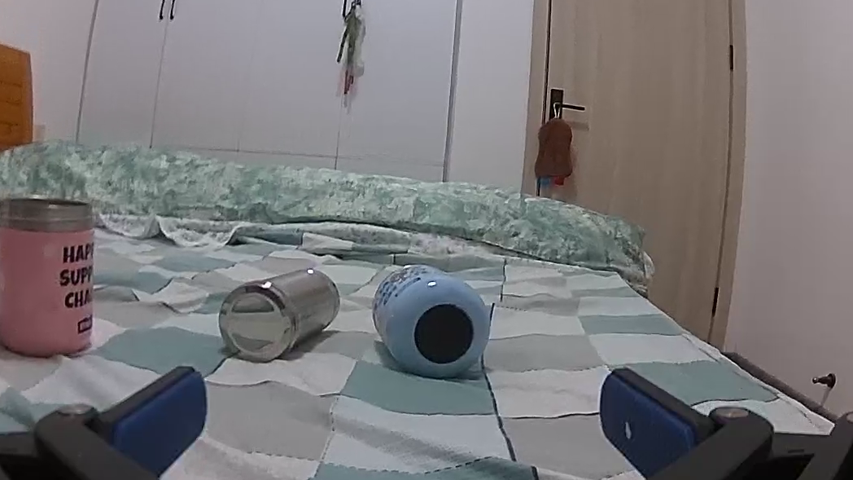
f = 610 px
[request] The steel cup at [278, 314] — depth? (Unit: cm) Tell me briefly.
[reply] Approximately 44.2 cm.
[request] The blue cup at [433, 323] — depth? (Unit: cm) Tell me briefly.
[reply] Approximately 43.7 cm.
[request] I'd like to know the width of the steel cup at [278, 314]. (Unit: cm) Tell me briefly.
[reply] 5.7 cm
